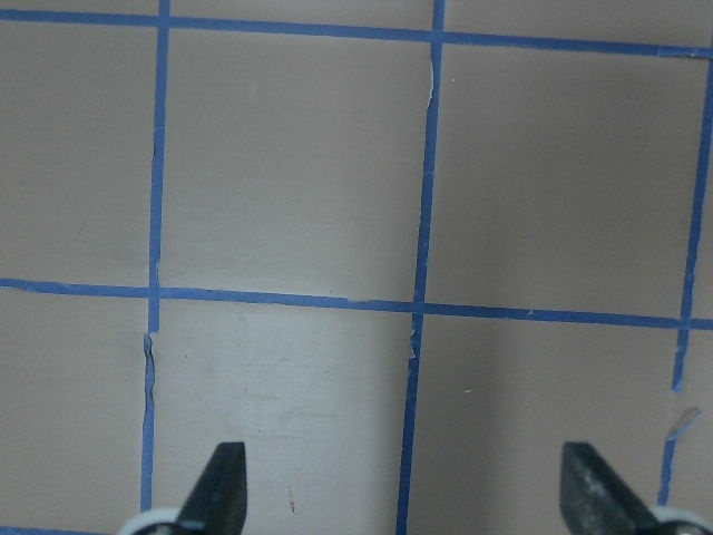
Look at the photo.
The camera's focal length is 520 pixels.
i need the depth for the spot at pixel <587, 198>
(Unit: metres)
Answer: 0.462 metres
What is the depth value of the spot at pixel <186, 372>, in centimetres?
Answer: 47.7 centimetres
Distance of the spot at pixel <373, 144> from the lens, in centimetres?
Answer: 46.1 centimetres
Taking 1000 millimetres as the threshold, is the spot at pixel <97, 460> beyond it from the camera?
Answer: nope
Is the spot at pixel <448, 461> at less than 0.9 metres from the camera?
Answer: yep
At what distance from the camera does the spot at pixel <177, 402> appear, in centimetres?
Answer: 47.9 centimetres
